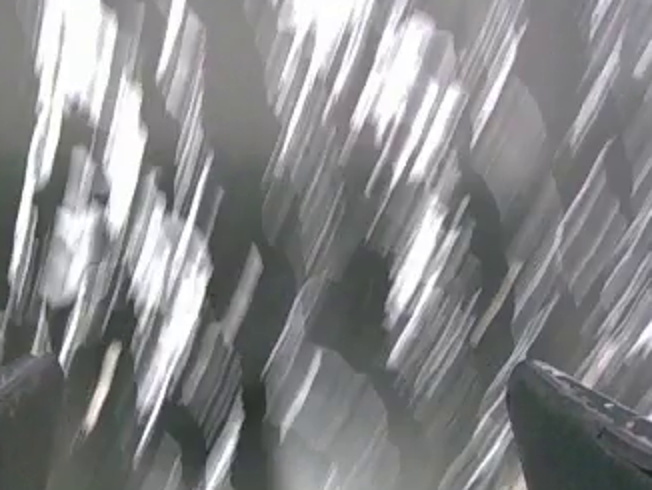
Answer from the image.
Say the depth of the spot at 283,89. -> 33.4 cm
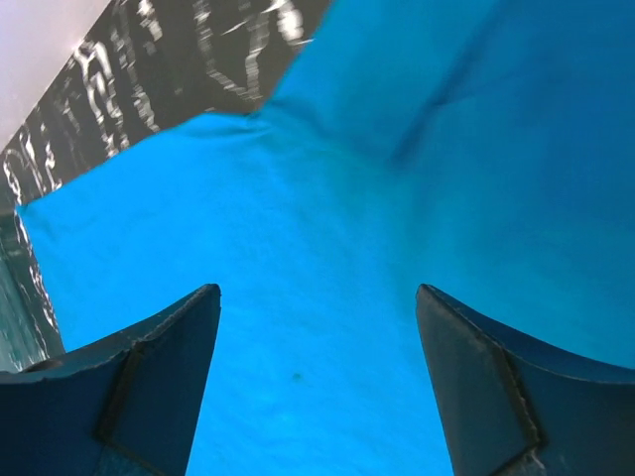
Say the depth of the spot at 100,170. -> 31.7 cm
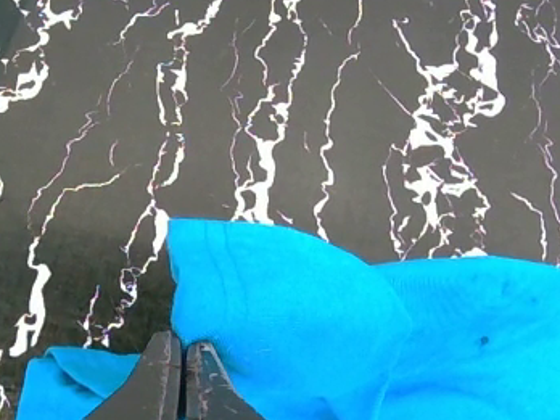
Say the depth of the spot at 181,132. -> 37.9 cm
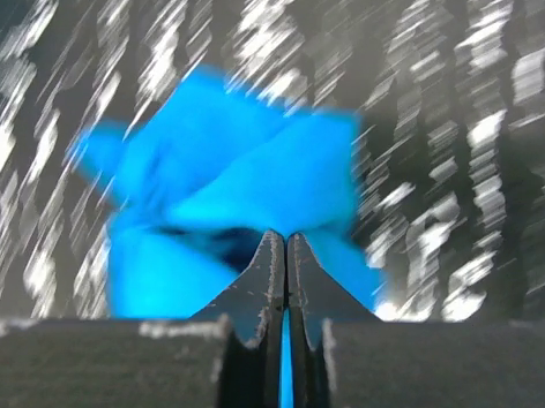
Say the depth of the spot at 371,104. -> 41.6 cm
